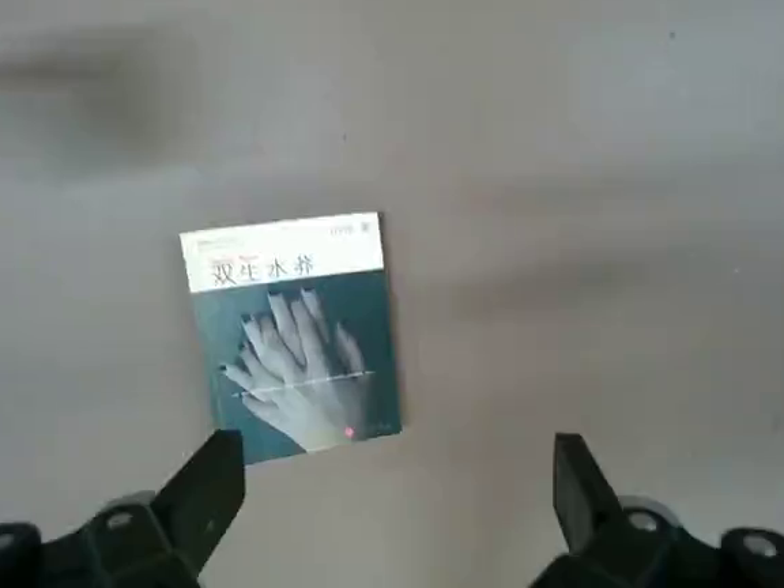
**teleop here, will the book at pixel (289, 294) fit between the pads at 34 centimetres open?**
yes

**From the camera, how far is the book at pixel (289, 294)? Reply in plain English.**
In camera coordinates, the book at pixel (289, 294) has a depth of 45.9 centimetres.

